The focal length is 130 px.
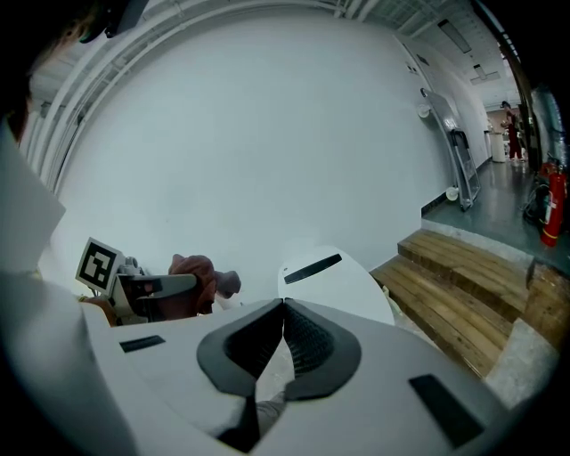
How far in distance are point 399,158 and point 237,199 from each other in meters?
1.20

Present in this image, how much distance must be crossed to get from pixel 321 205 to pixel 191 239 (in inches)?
33.55

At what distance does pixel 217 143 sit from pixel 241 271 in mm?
802

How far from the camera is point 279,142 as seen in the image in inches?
26.86

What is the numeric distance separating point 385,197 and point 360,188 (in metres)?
0.23

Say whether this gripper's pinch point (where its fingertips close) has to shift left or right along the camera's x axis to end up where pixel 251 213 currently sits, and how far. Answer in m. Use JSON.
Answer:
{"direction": "left", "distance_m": 0.187}

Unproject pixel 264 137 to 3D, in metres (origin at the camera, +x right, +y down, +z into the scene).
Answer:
(-0.118, -0.535, 0.668)

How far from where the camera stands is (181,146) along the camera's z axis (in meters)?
0.62

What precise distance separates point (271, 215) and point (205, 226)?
0.41 meters

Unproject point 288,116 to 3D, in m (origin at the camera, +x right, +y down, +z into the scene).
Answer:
(0.019, -0.677, 0.645)

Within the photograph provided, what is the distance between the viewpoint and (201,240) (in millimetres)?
776

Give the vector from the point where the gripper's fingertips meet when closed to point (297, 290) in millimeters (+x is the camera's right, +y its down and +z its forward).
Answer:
(61, 212, 466)

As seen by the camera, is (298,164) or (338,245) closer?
(298,164)

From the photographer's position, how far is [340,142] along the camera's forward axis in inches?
27.89

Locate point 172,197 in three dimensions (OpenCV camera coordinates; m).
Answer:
(-0.711, -0.218, 0.691)

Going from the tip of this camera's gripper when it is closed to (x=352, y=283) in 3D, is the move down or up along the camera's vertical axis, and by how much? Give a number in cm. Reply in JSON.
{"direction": "down", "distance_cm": 16.0}

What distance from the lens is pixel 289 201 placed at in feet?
2.53

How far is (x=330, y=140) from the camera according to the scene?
0.70 metres

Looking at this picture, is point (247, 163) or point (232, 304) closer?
point (247, 163)

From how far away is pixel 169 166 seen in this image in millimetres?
643

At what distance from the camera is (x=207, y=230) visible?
765mm

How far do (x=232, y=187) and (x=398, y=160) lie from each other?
1184 millimetres

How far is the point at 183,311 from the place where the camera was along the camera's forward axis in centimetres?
17.4

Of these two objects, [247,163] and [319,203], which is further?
[319,203]

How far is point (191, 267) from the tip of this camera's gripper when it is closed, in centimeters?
18.8
